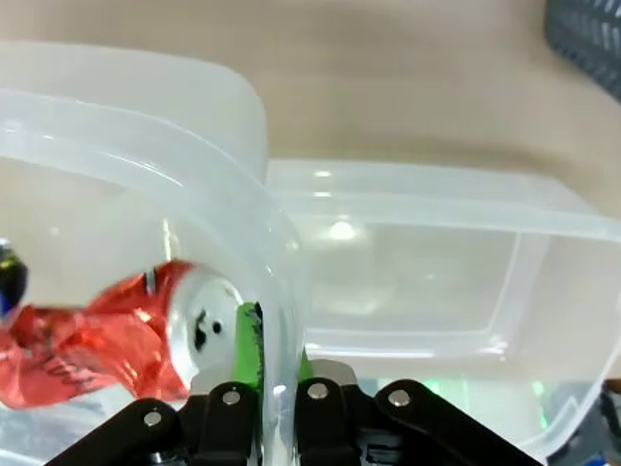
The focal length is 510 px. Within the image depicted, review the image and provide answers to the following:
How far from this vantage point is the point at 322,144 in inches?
12.28

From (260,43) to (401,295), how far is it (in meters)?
0.204

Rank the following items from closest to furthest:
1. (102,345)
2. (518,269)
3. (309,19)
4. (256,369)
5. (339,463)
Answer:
(339,463) < (256,369) < (102,345) < (309,19) < (518,269)

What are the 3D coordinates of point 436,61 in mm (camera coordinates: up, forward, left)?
(100, 284, -76)

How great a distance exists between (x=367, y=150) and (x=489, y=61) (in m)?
0.094

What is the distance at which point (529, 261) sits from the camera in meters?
0.358

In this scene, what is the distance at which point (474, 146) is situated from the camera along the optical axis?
1.023ft

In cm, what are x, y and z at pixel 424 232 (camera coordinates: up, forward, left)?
(0.0, 34.5, -7.8)

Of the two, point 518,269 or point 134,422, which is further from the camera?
point 518,269

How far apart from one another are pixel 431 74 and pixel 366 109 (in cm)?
4.5

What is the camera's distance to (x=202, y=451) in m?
0.088

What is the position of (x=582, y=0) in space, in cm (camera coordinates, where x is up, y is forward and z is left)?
(11.5, 21.5, -14.0)

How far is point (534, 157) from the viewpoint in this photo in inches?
12.44

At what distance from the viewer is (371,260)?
35.6cm

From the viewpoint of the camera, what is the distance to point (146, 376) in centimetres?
16.5

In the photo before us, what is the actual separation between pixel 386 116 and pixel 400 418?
0.232m

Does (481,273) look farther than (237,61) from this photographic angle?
Yes

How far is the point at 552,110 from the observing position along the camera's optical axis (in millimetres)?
298

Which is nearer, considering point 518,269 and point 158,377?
point 158,377

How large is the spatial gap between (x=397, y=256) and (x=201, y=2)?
8.28 inches

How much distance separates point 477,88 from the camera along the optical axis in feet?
0.959

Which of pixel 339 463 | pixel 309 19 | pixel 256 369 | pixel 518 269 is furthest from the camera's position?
pixel 518 269

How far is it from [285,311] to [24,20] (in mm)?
272
